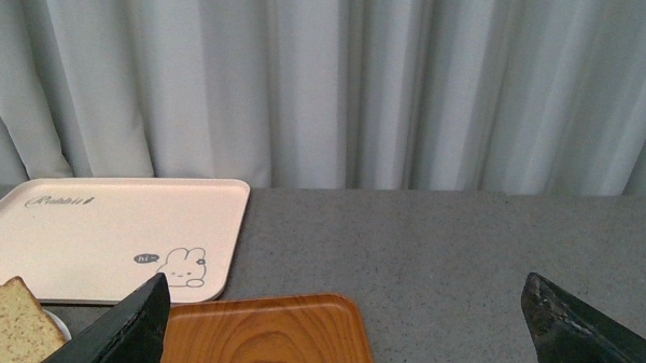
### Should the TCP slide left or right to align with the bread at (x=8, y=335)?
Left, as far as I can tell.

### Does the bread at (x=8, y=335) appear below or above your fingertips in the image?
In the image, the bread at (x=8, y=335) is below the fingertips.

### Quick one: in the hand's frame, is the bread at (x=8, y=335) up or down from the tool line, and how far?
The gripper should go 22.4cm down.

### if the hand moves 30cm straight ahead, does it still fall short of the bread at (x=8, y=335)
No

